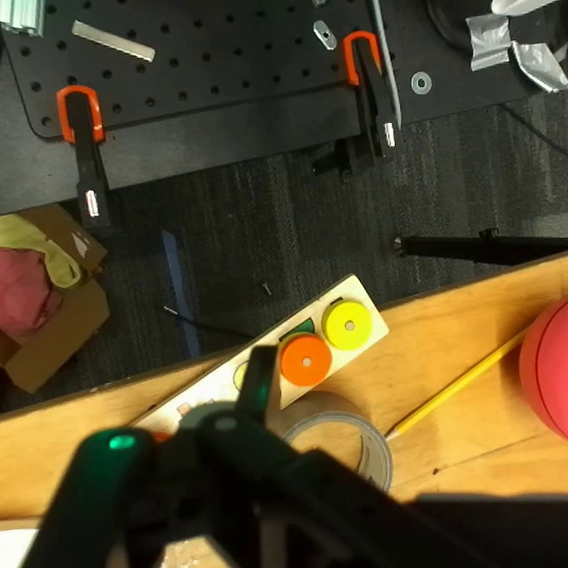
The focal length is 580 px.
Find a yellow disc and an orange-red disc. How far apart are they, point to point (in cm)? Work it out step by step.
Yellow disc: at (346, 324), depth ≈ 41.6 cm
Orange-red disc: at (304, 360), depth ≈ 39.7 cm
Gap across the image ≈ 3.7 cm
Depth gap = 41.6 - 39.7 = 1.9 cm
Total distance = √(gap across the image² + depth gap²) = √(3.7² + 1.9²) = 4.2 cm
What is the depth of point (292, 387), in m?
0.421
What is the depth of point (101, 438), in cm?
10.7
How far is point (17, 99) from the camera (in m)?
0.424
